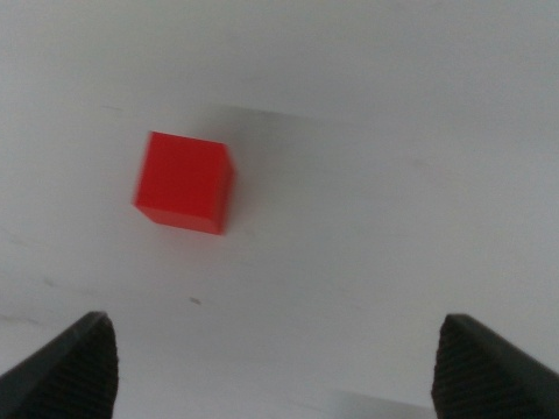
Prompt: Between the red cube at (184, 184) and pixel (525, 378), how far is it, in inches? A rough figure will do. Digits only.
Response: 10

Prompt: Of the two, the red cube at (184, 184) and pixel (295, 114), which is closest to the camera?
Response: red cube at (184, 184)

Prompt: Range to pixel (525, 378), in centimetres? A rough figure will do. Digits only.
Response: 9

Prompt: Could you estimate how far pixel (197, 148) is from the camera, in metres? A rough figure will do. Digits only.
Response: 0.33

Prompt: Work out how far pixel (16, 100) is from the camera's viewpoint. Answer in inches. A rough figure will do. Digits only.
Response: 16

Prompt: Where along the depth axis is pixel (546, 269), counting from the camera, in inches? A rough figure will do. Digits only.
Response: 14

